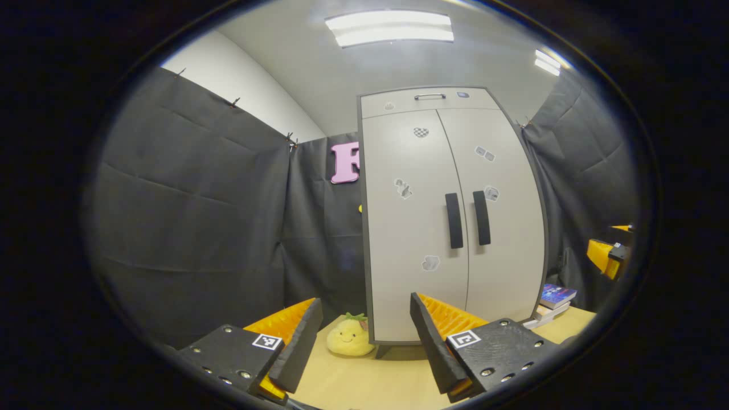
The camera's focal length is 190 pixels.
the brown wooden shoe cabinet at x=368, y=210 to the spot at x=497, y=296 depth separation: no brown wooden shoe cabinet in view
distance camera to the spot at x=430, y=234: 44 cm
measured distance the yellow plush toy at x=348, y=337 to the spot at x=331, y=81: 268 cm
the shallow drawer observed depth: 52 cm
the spot at x=407, y=184 range from camera: 49 cm
